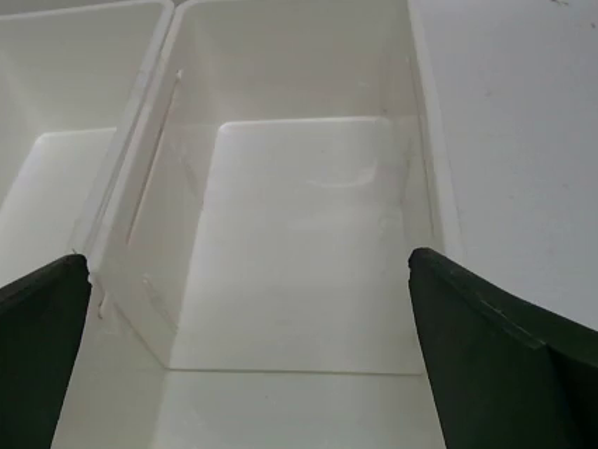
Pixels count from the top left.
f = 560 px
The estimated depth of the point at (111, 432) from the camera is 220 millimetres.
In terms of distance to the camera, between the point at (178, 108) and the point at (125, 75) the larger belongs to the point at (125, 75).
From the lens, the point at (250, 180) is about 351 millimetres away.
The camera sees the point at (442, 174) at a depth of 220 millimetres.
